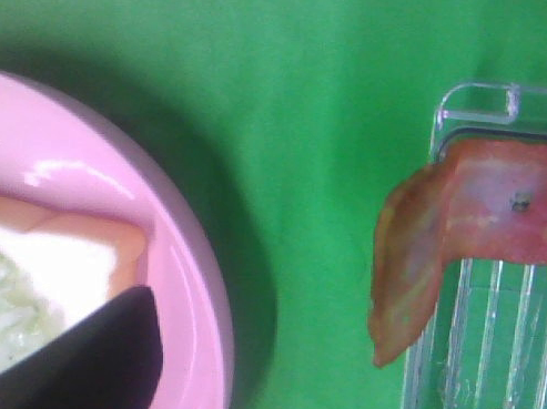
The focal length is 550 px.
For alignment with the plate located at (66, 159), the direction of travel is left.
